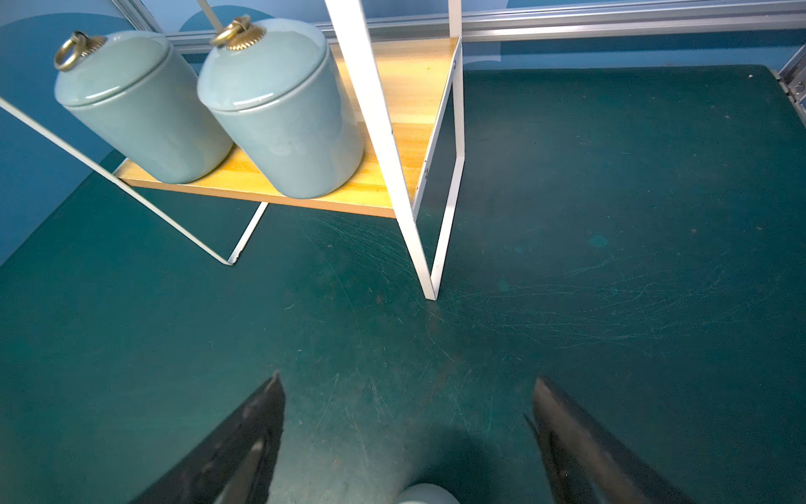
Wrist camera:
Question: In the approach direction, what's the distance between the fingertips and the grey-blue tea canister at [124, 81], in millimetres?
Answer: The grey-blue tea canister at [124, 81] is 143 mm ahead.

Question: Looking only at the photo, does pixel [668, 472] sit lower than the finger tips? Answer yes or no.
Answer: Yes.

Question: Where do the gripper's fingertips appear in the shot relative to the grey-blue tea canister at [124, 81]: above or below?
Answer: In the shot, the gripper's fingertips are below the grey-blue tea canister at [124, 81].

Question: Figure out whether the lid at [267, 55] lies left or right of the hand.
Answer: From what I can see, left.

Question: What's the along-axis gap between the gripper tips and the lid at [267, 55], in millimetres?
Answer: I'd say 115 mm.

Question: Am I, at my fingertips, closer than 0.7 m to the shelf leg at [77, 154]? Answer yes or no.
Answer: Yes

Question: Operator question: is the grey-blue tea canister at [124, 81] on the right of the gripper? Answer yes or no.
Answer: No

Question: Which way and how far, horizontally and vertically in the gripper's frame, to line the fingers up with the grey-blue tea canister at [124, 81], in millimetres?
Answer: To line the gripper up with the grey-blue tea canister at [124, 81] in its own frame, it should move 184 mm to the left and 93 mm up.

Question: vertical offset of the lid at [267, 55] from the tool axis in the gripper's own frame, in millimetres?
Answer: The gripper's vertical error to the lid at [267, 55], expressed in its own frame, is 104 mm up.

